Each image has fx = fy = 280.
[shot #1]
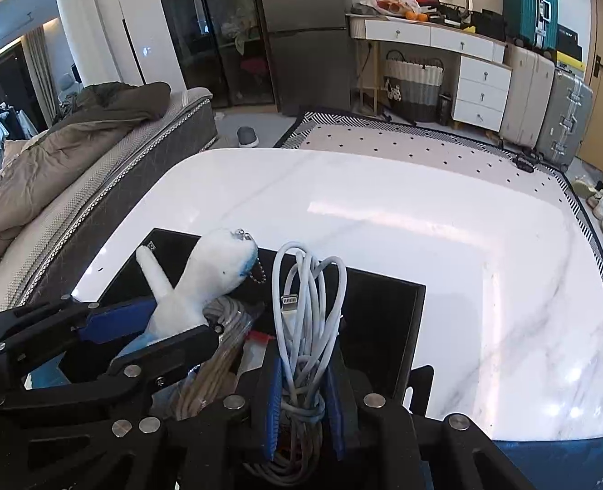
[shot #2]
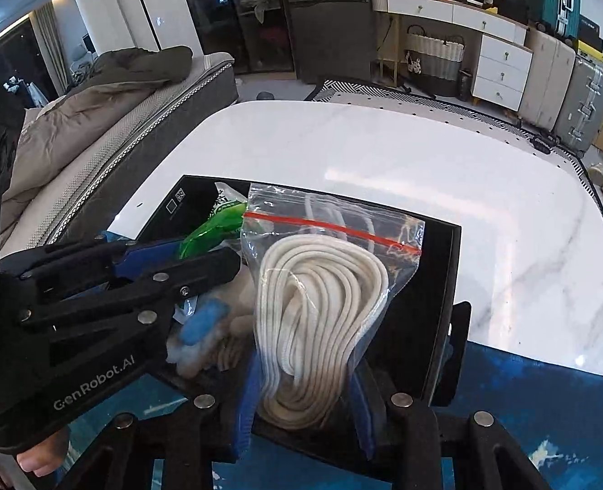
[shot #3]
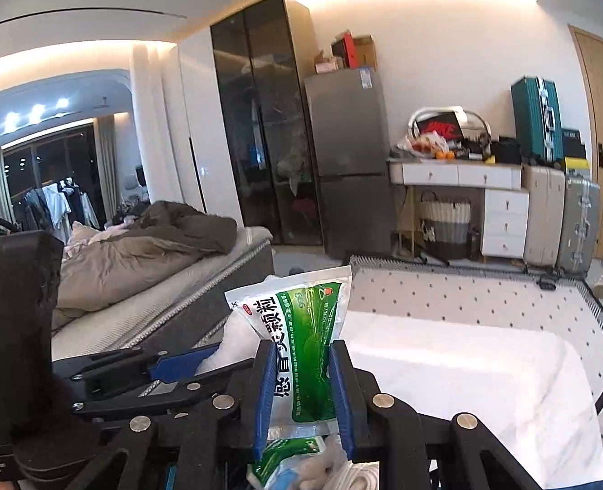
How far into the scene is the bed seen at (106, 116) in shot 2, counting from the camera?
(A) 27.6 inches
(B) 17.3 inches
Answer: (A)
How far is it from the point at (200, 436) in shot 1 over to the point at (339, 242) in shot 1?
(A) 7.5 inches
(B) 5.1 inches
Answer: (A)
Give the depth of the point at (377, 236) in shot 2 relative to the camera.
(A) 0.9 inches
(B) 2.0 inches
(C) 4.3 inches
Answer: (C)
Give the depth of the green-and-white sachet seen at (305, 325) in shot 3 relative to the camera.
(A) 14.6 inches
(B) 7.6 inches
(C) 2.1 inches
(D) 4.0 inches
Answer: (D)
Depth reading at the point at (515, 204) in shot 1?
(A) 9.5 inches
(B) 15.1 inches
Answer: (A)
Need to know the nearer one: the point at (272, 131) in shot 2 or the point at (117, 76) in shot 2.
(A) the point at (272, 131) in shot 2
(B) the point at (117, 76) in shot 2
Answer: (A)
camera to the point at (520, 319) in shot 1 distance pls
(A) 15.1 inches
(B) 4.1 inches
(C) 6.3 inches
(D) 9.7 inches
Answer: (C)
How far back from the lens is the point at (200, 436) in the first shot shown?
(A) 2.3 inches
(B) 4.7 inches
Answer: (A)
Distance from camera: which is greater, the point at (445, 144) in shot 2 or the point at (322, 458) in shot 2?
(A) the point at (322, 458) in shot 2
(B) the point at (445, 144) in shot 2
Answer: (B)
